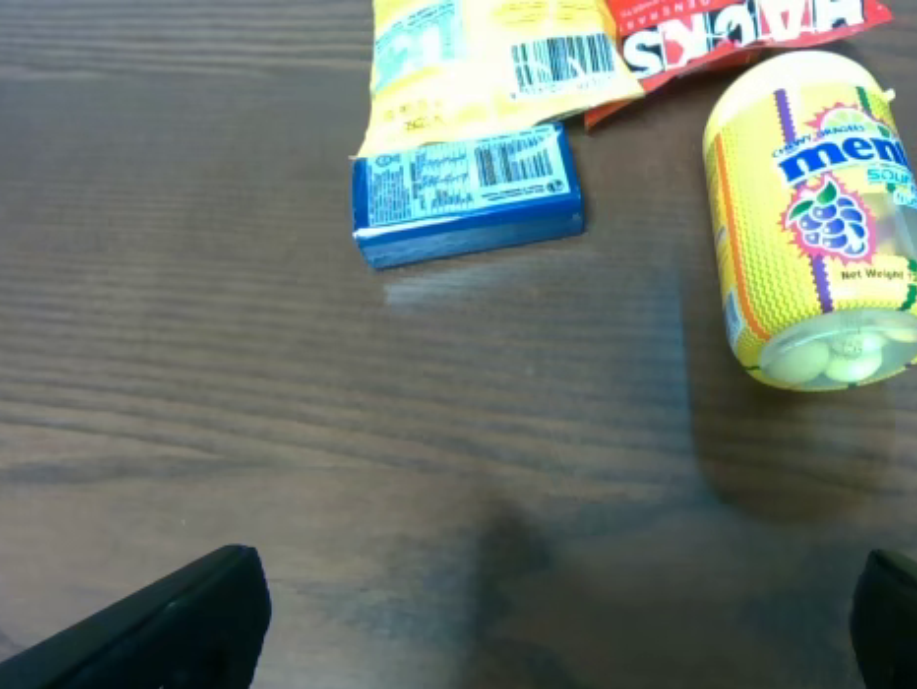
Operator: The gripper is over the red snack packet seen at column 681, row 36 and must go to the yellow packet seen at column 490, row 67. Which way across the image should it move, left or right? Answer in JSON.
Robot: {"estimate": "left"}
Operator: Splitting the image down the middle and listing items per half, on which half's list, left or right, does the red snack packet seen at column 681, row 36 appear? Answer in JSON.
Robot: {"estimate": "right"}
